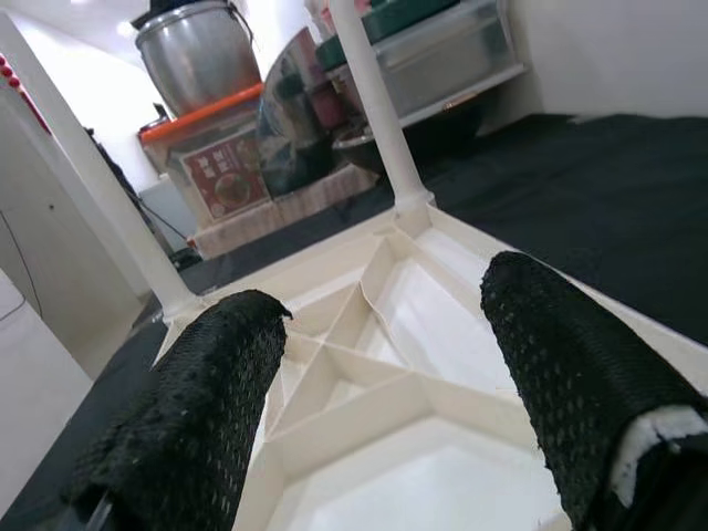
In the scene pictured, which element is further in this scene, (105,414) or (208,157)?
(208,157)

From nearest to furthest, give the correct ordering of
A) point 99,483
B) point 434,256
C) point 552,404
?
point 99,483 → point 552,404 → point 434,256

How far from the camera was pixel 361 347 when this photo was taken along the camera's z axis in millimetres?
366

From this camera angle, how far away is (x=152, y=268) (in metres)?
0.536

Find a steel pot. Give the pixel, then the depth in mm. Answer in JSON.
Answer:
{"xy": [200, 54], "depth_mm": 1117}

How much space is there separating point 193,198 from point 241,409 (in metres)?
1.189

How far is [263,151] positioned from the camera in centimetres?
116.0

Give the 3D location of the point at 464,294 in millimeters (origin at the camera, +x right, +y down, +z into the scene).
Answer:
(88, 24, 381)

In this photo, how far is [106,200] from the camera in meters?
0.501

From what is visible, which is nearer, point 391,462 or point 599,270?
point 391,462

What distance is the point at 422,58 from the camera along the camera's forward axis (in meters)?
0.809

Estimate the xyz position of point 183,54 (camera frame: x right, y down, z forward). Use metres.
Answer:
(-0.435, -0.523, 1.111)

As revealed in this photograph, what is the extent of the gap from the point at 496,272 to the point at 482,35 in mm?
851

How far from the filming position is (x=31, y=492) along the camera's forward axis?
0.395 m

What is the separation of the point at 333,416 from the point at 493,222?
33.1 centimetres

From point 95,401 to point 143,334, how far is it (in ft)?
0.444

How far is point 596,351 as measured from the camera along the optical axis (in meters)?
0.067

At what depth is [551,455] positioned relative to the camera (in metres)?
0.079
